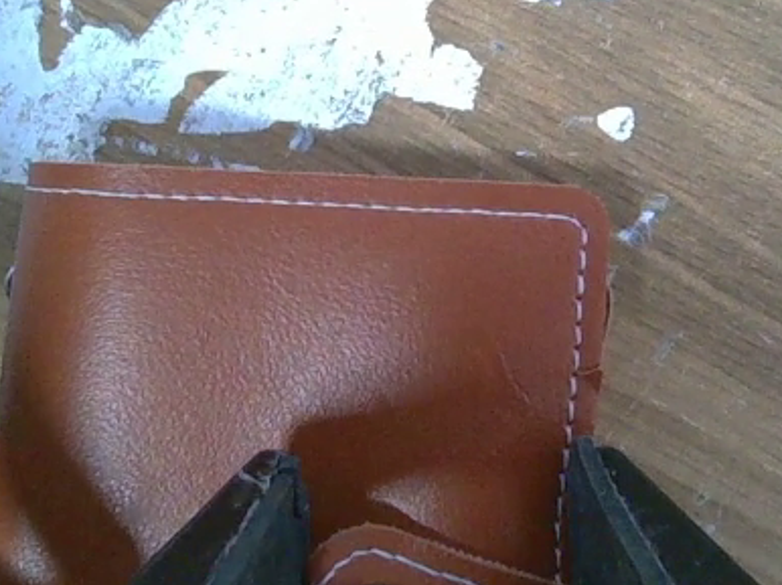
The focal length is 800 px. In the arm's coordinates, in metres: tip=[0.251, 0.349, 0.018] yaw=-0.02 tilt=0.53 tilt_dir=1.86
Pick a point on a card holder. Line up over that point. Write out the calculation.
Card holder: pixel (292, 343)
Spot straight below the gripper: (438, 496)
Gap right in the picture ≈ -0.016 m
Gap up in the picture ≈ 0.019 m
Picture right, in the arm's axes = (cos(yaw), sin(yaw)) = (cos(-0.02), sin(-0.02)) = (1.000, -0.020)
Picture up, in the arm's axes = (-sin(yaw), cos(yaw)) = (0.020, 1.000)
Move = gap right · picture right + gap up · picture up = -0.016 · (1.000, -0.020) + 0.019 · (0.020, 1.000) = (-0.016, 0.019) m
Target = tip + move = (0.251, 0.349) + (-0.016, 0.019) = (0.235, 0.368) m
Distance to move = √((-0.016)² + 0.019²) = 0.025 m
Already lined up (within 0.02 m)? 0.025 ≥ 0.02, so no
